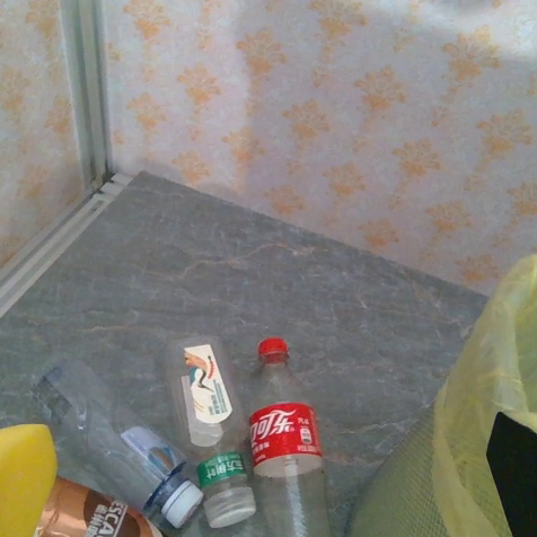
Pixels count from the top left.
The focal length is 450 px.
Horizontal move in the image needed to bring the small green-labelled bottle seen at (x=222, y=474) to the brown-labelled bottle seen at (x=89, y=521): left.
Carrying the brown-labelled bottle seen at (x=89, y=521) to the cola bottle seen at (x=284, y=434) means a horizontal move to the right in the frame.
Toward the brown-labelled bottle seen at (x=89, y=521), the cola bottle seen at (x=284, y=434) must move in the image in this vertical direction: down.
